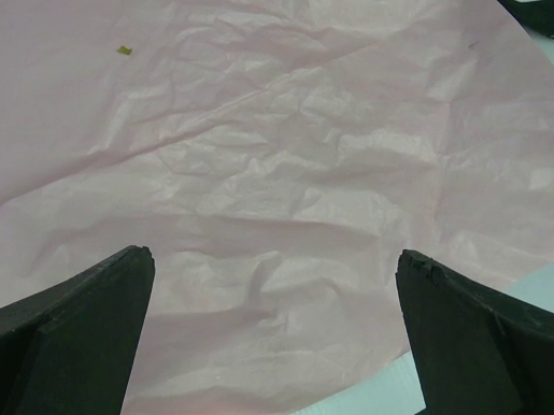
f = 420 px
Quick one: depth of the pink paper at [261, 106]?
39.3 cm or so.

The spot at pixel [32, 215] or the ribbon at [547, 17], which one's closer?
The spot at pixel [32, 215] is closer.

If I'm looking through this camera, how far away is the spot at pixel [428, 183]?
Depth: 39.8 cm.

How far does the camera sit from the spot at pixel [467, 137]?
It's roughly 40.6 cm from the lens.

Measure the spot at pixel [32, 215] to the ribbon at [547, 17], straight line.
Approximately 55.9 cm.

